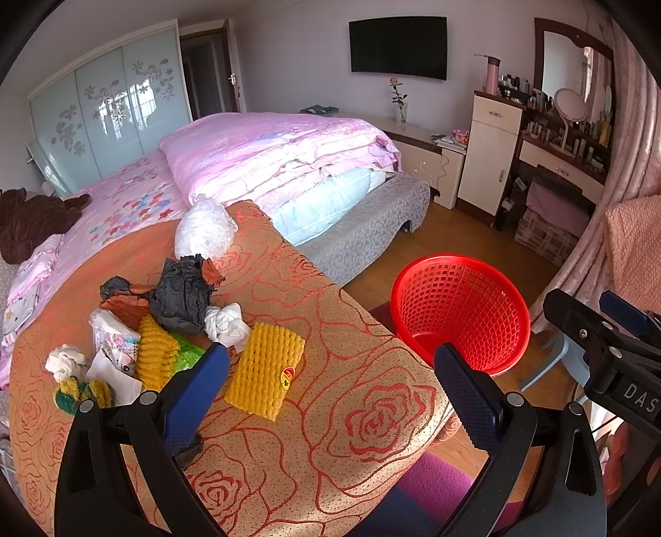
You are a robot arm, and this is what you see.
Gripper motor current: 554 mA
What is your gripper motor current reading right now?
My gripper motor current is 554 mA.
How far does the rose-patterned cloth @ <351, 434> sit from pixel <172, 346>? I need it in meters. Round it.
I'd say 0.16 metres.
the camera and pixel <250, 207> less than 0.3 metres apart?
no
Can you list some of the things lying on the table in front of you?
Crumpled plastic bags, yellow textured packets, crumpled white tissues
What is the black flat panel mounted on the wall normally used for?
It is a television, used for watching programmes and films.
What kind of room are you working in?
I'm in a bedroom.
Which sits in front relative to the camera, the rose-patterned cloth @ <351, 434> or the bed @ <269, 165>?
The rose-patterned cloth, it seems.
